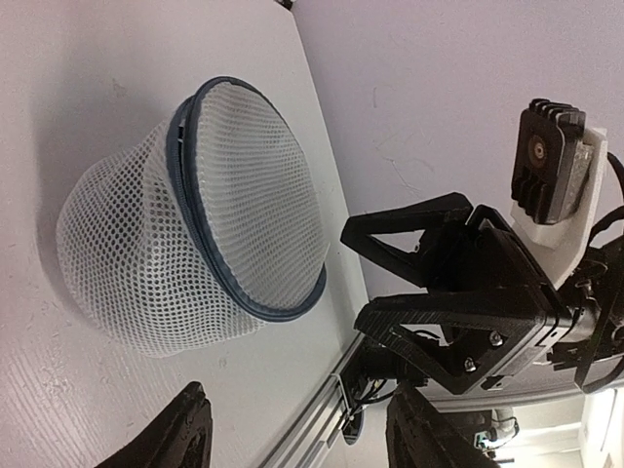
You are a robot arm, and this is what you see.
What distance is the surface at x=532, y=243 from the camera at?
15.6 centimetres
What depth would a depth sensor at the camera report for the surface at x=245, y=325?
20.2 centimetres
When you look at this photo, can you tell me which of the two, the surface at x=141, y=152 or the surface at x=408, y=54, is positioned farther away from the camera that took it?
the surface at x=408, y=54
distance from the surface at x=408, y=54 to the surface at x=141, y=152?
62.9 centimetres
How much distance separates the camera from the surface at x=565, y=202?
11.8 centimetres
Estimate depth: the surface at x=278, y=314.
18.4 centimetres
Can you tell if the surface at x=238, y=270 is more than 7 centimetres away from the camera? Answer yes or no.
yes
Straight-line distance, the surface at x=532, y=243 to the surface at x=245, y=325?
17.9 centimetres
